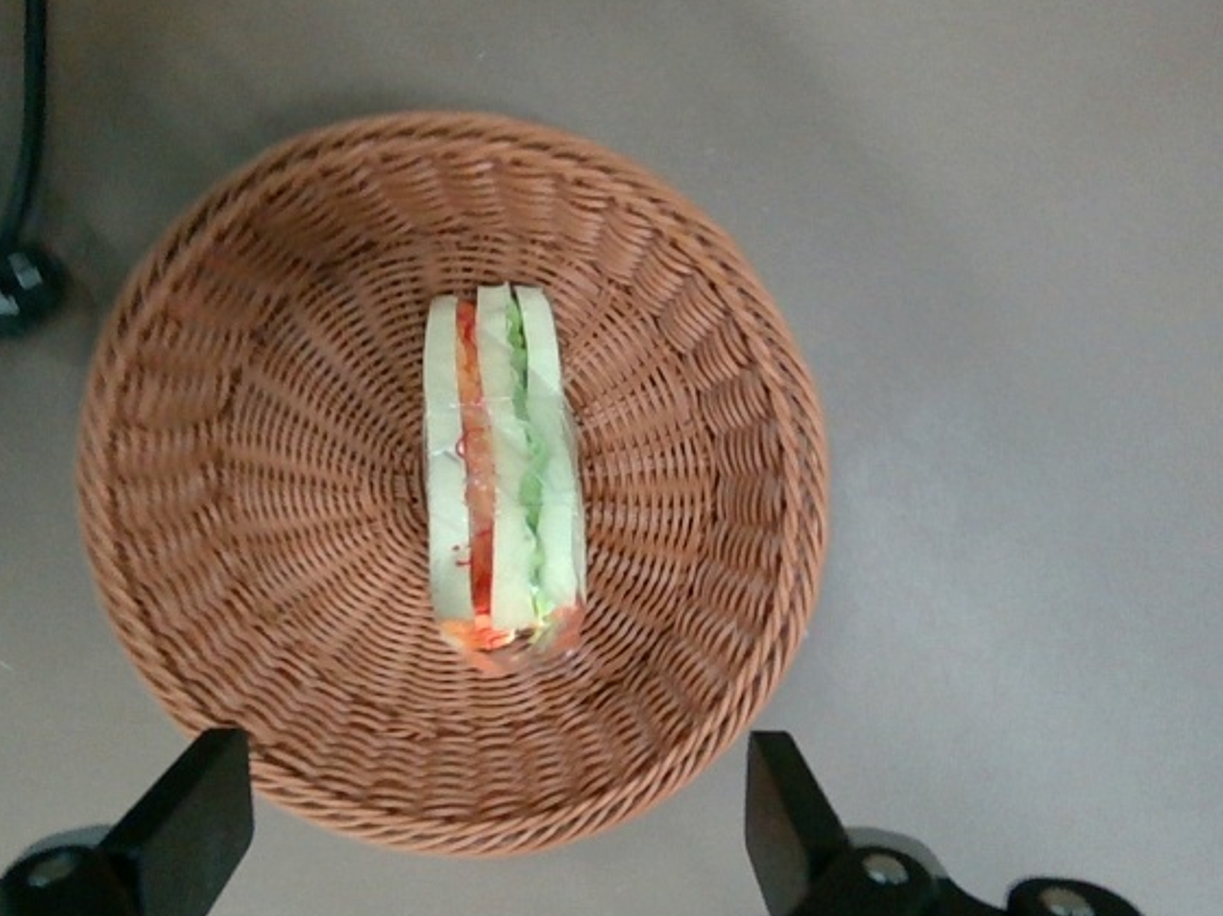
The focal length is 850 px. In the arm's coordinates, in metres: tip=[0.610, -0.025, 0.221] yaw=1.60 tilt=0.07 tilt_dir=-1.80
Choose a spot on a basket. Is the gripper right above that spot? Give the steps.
Basket: at (249, 450)
Going straight down, the gripper lands at: (548, 598)
Offset right in the picture ~ -0.140 m
Offset up in the picture ~ 0.032 m
Picture right, in the arm's axes = (cos(yaw), sin(yaw)) = (cos(1.60), sin(1.60)) = (-0.029, 1.000)
Picture up, in the arm's axes = (-sin(yaw), cos(yaw)) = (-1.000, -0.029)
Move = offset right * picture right + offset up * picture up = -0.140 * (-0.029, 1.000) + 0.032 * (-1.000, -0.029) = (-0.028, -0.141) m
Target = tip + move = (0.610, -0.025) + (-0.028, -0.141) = (0.582, -0.166) m
Distance to move = sqrt((-0.028)**2 + (-0.141)**2) = 0.144 m
Lined up (within 0.02 m)? 0.144 >= 0.02, so no
